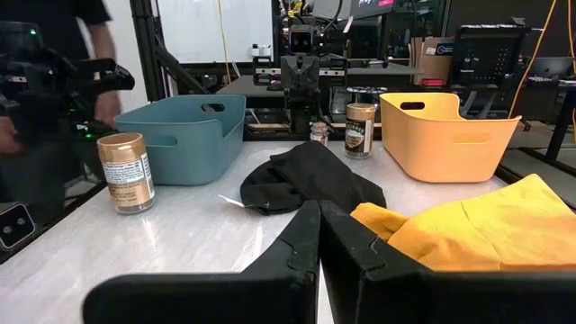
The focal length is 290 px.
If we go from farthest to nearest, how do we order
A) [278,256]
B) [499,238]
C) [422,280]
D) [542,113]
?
1. [542,113]
2. [499,238]
3. [278,256]
4. [422,280]

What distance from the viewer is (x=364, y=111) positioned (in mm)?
593

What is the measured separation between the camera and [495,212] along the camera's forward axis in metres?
0.348

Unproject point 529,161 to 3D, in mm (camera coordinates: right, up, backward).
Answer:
(1705, 13, -2080)

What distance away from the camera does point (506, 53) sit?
6.700 ft

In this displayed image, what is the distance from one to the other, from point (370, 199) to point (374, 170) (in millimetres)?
149

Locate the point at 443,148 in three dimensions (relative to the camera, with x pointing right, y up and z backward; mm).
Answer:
(249, 25, -480)

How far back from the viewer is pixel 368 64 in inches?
45.98

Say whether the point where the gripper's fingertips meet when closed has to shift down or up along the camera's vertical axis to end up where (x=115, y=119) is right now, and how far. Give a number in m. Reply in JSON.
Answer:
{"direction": "up", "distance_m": 0.090}

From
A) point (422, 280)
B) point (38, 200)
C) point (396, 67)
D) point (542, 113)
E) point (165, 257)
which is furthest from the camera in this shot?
point (542, 113)

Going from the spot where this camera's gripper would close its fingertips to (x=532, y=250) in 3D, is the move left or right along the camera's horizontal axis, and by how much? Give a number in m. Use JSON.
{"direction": "right", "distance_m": 0.220}

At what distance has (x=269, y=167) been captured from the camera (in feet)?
1.576

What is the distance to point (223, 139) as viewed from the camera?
1.669ft

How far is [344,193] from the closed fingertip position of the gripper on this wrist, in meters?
0.338

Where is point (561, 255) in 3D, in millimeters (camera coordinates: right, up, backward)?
(249, -85, -269)

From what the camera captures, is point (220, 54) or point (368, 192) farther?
point (220, 54)

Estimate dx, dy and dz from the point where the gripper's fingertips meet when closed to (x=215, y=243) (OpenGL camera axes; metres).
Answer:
(-0.108, -0.083, -0.259)

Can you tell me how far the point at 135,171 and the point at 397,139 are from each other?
0.463 metres

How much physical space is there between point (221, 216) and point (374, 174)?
0.297m

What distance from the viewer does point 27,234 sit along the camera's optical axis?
37.1cm

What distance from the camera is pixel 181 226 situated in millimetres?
405

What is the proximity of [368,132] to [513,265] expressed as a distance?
15.13 inches

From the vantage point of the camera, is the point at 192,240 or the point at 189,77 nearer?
the point at 192,240

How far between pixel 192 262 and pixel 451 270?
27.3cm

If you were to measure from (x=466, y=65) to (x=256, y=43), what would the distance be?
5.898ft

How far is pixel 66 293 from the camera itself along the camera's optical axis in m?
0.293

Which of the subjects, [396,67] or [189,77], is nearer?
[189,77]
